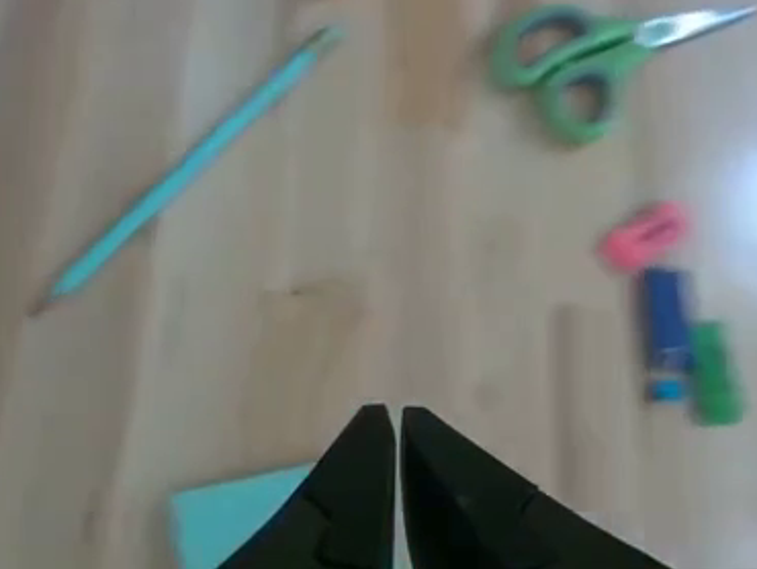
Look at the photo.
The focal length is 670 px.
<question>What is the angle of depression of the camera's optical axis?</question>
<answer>Approx. 64 degrees.</answer>
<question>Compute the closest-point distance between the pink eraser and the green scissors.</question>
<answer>Approx. 4.3 cm.</answer>
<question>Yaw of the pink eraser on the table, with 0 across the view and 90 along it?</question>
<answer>Approx. 33 degrees.</answer>
